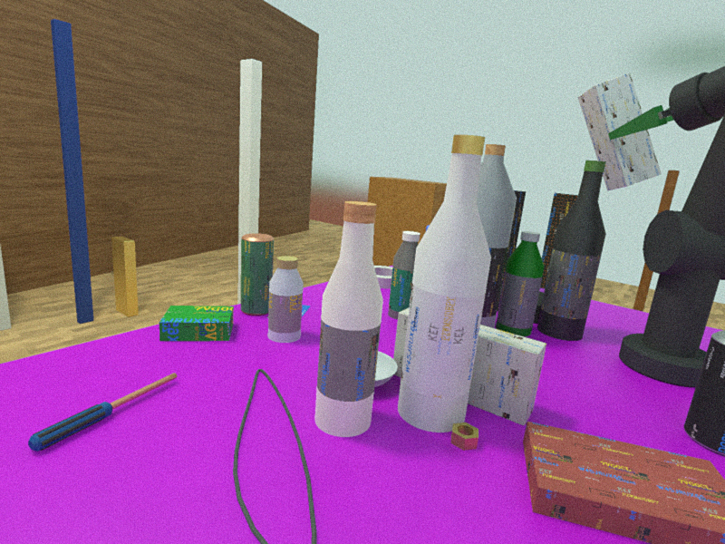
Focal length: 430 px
| distance camera to the box at 197,323 | 60.9cm |
| distance camera to the bottle at 521,286 | 71.9cm |
| distance camera to the surface at 594,319 | 86.5cm |
| distance camera to the surface at 679,268 | 59.0cm |
| distance camera to the surface at 358,378 | 41.8cm |
| distance camera to the surface at 533,258 | 71.2cm |
